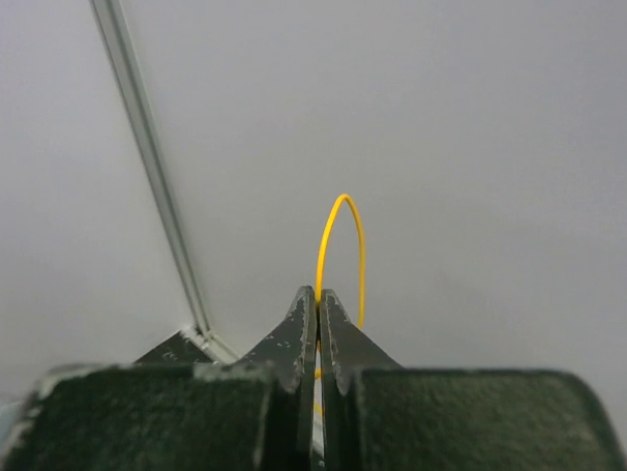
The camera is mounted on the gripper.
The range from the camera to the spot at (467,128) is 31.5 cm.
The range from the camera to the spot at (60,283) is 66.6 cm.
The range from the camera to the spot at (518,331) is 36.3 cm.
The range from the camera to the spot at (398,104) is 34.7 cm.
